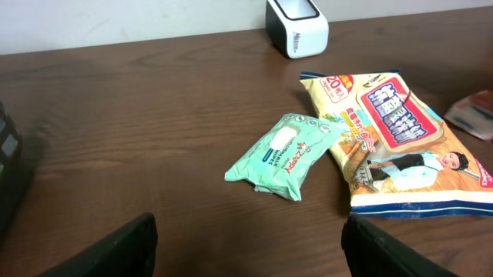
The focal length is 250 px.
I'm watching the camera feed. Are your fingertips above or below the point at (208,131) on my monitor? below
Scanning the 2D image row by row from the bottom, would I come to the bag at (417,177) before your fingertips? no
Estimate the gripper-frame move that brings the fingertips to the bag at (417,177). right 5.6 inches, down 1.9 inches and forward 4.0 inches
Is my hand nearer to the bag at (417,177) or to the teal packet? the teal packet
